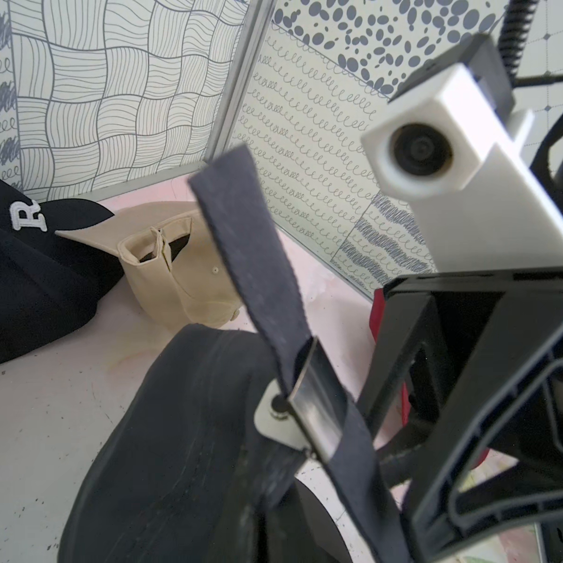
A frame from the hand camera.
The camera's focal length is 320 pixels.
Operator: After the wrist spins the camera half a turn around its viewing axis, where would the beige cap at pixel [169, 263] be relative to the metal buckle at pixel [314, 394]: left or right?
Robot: right
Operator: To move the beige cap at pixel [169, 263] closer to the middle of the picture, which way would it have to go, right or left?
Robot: right
